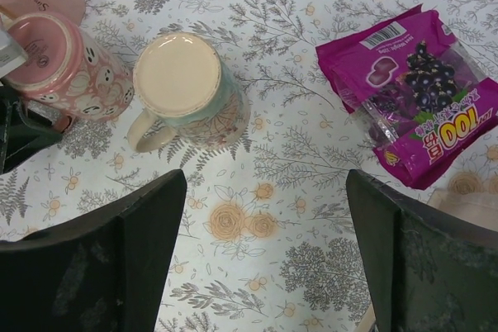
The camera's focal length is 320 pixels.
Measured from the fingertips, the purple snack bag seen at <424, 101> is 0.235 m away.
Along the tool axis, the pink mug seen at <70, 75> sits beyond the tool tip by 0.153 m.
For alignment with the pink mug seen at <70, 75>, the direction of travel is left.
